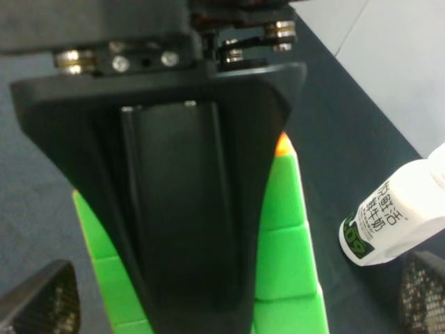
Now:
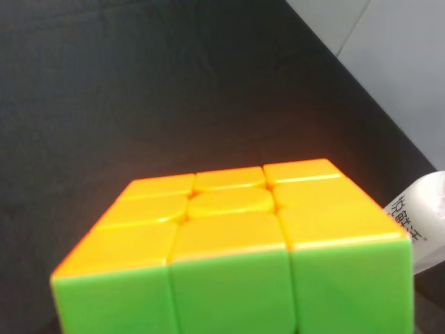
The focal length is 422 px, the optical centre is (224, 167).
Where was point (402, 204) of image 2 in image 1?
[386, 189]
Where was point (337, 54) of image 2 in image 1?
[335, 54]
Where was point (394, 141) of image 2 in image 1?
[387, 135]
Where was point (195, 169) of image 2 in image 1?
hidden
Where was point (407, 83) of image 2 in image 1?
[399, 81]
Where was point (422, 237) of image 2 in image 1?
[403, 217]
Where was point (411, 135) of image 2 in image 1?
[403, 130]
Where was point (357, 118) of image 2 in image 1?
[353, 114]
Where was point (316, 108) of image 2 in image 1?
[315, 104]
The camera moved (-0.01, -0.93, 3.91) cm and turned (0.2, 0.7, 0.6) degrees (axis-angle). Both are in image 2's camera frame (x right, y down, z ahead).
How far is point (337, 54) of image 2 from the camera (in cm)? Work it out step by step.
Same point in image 1: (335, 54)
Lens distortion: small
Without the rotation = (335, 54) rotated by (-0.2, -0.7, -0.6) degrees = (328, 55)
Parallax in x = 328 - 337 = -9 px, too small to triangulate
Depth by eye ≈ 49.6 cm
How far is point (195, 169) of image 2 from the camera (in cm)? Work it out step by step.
Same point in image 1: hidden, so can't triangulate
Depth by eye ≈ 38.3 cm
